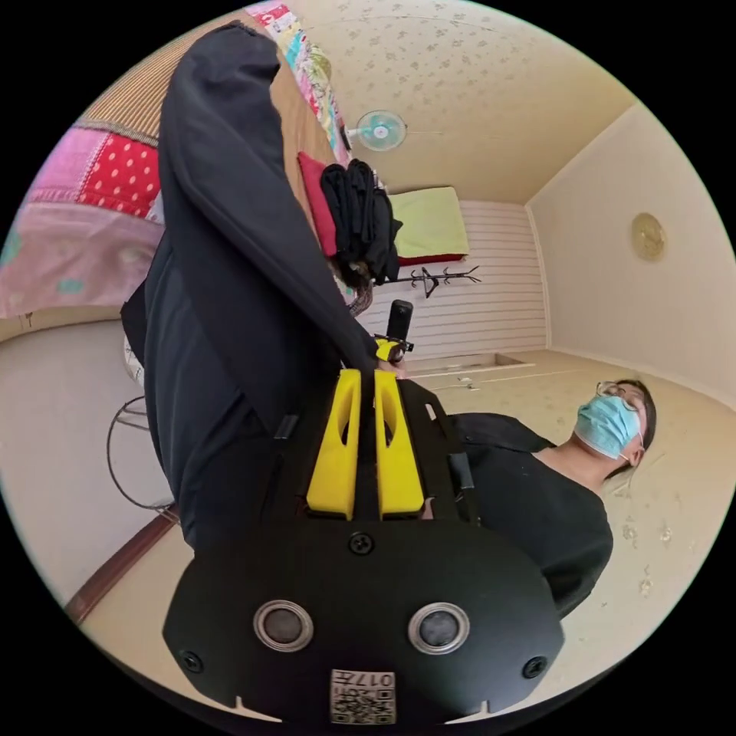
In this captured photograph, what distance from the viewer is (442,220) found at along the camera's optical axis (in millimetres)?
2442

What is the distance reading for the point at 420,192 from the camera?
2.343 meters

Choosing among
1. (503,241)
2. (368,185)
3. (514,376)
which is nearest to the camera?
(368,185)

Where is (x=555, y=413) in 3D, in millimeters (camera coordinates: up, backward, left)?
(-244, -1095, -1195)

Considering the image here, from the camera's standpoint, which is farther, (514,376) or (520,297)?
(520,297)

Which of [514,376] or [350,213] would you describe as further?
[514,376]

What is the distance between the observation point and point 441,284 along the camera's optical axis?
2.970 m

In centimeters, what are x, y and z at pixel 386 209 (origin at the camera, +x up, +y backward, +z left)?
(66.1, -70.7, -5.7)

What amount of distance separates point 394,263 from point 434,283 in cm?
214.1

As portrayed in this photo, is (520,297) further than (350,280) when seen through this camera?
Yes

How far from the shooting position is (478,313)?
9.988 feet

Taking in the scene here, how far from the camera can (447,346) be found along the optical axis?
3.207 meters

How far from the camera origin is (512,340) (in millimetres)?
3098

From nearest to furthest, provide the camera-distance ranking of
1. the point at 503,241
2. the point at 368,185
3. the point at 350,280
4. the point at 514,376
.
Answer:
the point at 368,185
the point at 350,280
the point at 514,376
the point at 503,241

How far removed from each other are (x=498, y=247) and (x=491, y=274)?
510 mm

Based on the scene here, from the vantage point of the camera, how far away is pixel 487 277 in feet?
9.454

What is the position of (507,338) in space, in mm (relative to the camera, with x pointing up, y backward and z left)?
(616, -3100, -2205)

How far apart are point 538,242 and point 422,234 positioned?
218.7 centimetres

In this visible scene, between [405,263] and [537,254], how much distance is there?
93.45 inches

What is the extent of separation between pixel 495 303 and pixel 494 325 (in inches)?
14.03

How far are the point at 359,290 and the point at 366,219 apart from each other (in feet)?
2.173

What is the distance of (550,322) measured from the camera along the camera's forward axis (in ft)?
9.636

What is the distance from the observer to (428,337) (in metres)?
3.182
